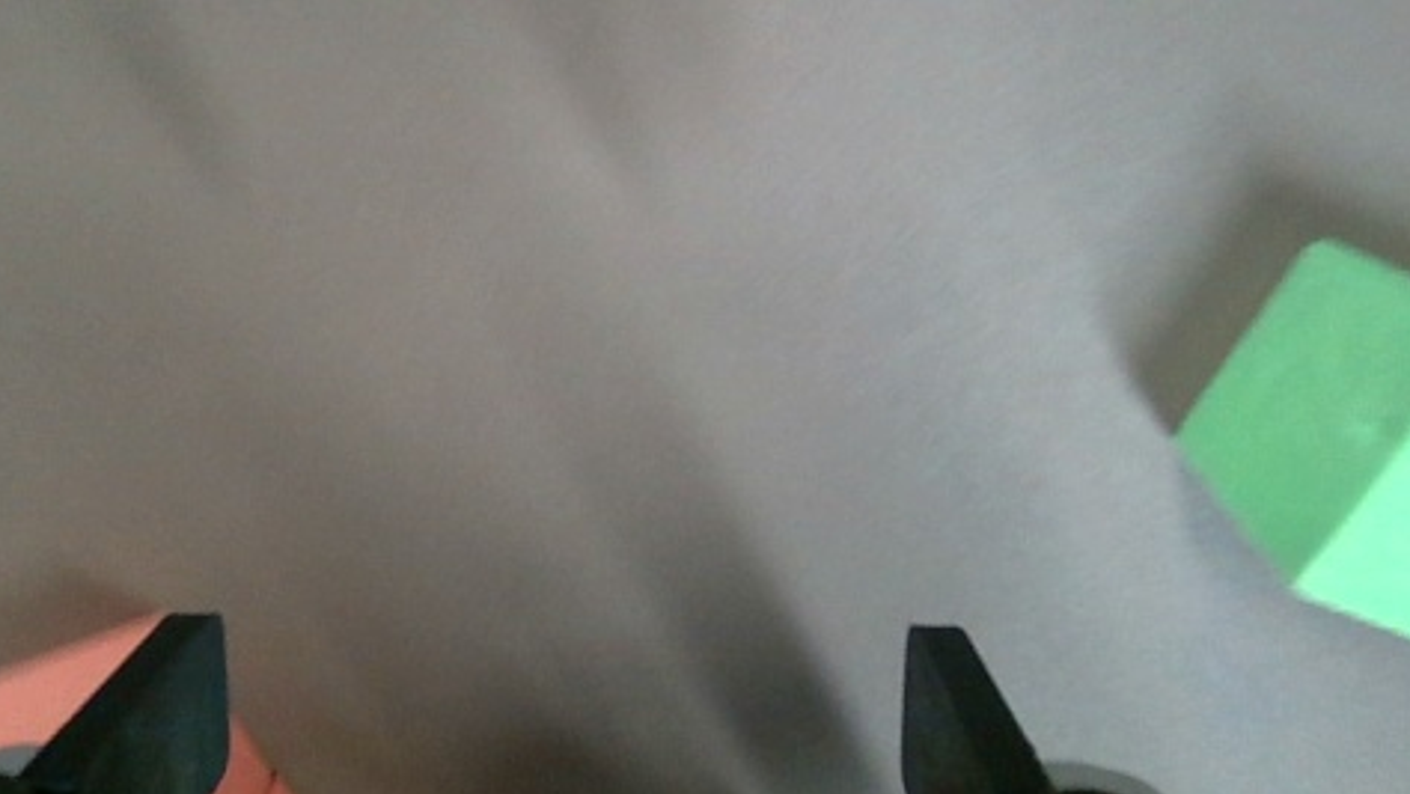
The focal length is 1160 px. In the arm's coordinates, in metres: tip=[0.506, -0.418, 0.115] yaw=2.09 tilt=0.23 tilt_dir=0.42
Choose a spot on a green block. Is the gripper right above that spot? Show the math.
Green block: pixel (1387, 429)
Where the gripper would land: (607, 351)
Error right in the image ~ 0.151 m
Error up in the image ~ 0.007 m (measured parallel to the ground, though from here the point appears below the landing spot)
Image right, in the arm's axes = (cos(yaw), sin(yaw)) = (cos(2.09), sin(2.09)) = (-0.496, 0.868)
Image up, in the arm's axes = (-sin(yaw), cos(yaw)) = (-0.868, -0.496)
Move = error right * image right + error up * image up = 0.151 * (-0.496, 0.868) + 0.007 * (-0.868, -0.496) = (-0.081, 0.128) m
Goal = tip + move = (0.506, -0.418) + (-0.081, 0.128) = (0.425, -0.290) m
Distance to move = sqrt((-0.081)**2 + 0.128**2) = 0.151 m
Lined up (within 0.02 m)? 0.151 >= 0.02, so no
